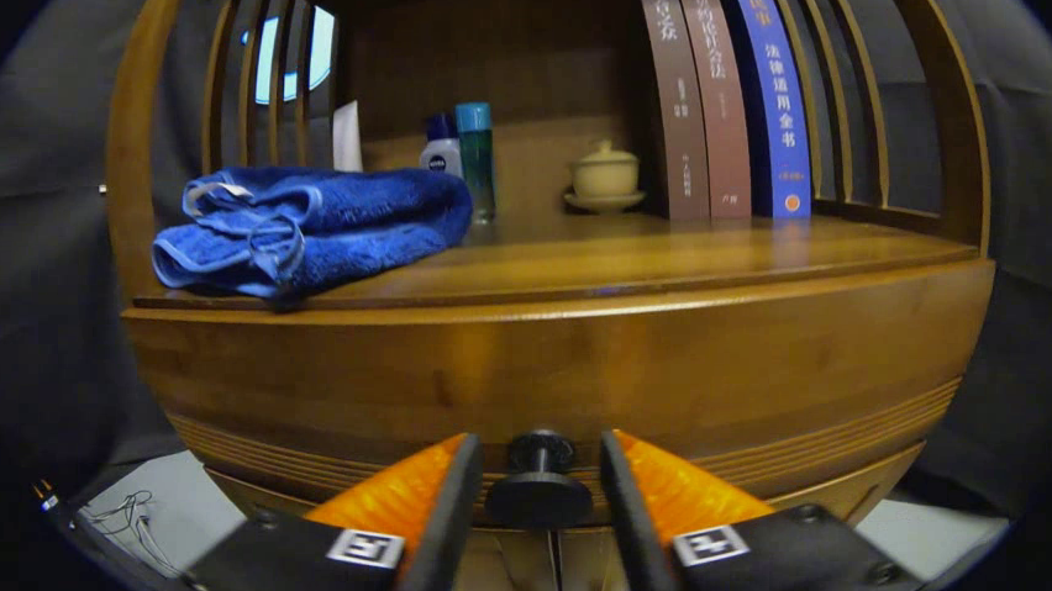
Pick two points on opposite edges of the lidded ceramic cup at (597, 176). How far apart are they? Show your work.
Real size ≈ 6.6 cm
Edge pixels: (572, 176), (637, 176)
Size in the image = 637 − 572 = 65 px
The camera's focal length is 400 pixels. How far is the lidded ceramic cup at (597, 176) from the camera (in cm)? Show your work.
Distance from the camera = focal length × real size ÷ size in the image = 400 × 6.6 ÷ 65 = 40.6 cm
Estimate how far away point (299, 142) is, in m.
0.369
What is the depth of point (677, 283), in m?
0.142
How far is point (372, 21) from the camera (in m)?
0.427
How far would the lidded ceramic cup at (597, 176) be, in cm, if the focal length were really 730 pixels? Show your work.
Distance from the camera = focal length × real size ÷ size in the image = 730 × 6.6 ÷ 65 = 74.1 cm
